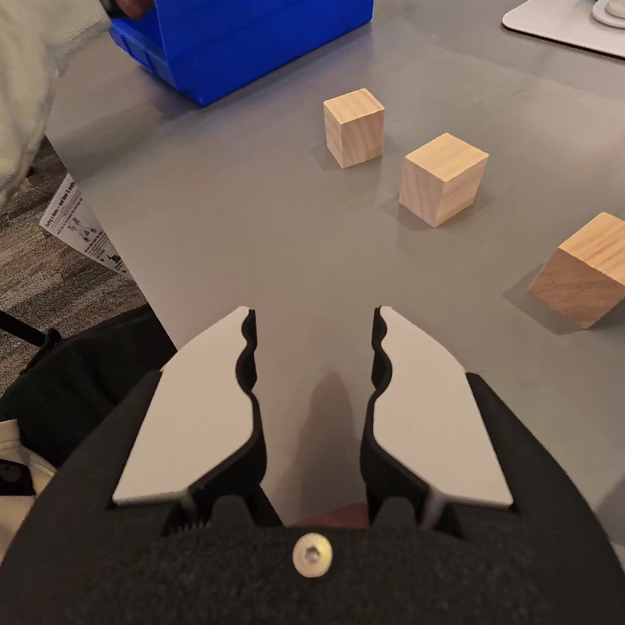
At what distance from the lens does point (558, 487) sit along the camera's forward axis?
0.060 metres

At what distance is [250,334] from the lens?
0.121m

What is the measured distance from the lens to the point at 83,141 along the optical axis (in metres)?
0.385

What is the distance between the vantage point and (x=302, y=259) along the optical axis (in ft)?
0.796

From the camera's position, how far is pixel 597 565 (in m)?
0.048

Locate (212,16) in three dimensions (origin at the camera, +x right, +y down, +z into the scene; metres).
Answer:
(-0.097, -0.287, 0.337)

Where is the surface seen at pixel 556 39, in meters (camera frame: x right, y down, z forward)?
(0.256, -0.284, 0.354)

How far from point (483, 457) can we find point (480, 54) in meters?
0.456

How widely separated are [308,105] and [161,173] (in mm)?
170

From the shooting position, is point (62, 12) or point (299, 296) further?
point (62, 12)

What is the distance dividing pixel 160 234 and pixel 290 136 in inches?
6.32

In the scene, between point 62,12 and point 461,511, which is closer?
point 461,511

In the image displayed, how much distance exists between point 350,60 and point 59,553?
0.492m

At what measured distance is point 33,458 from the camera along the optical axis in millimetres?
293

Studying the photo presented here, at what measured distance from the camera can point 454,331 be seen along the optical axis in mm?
194

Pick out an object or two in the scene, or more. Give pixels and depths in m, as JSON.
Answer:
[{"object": "grey bench", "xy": [244, 220], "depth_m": 0.274}, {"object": "blue bin", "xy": [265, 22], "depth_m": 0.370}]

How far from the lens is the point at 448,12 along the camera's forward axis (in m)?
0.433
